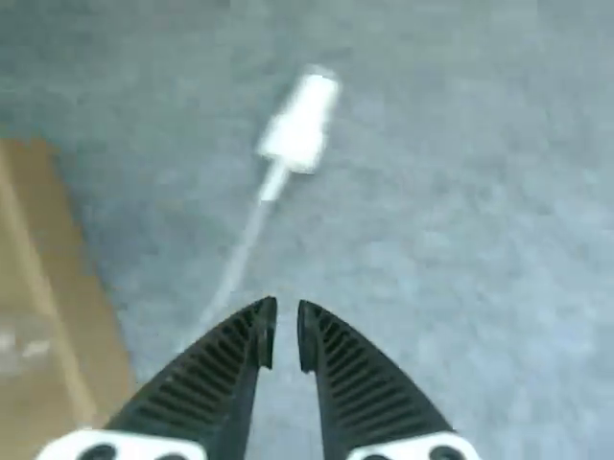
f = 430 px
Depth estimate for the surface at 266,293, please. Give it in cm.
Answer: 19.2 cm
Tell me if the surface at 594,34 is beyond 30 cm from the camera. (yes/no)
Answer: No
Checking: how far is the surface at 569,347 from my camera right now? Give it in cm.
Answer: 19.0 cm
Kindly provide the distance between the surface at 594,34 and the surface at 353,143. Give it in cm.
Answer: 11.8 cm
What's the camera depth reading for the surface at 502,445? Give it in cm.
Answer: 19.1 cm
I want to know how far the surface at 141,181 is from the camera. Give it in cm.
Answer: 19.3 cm
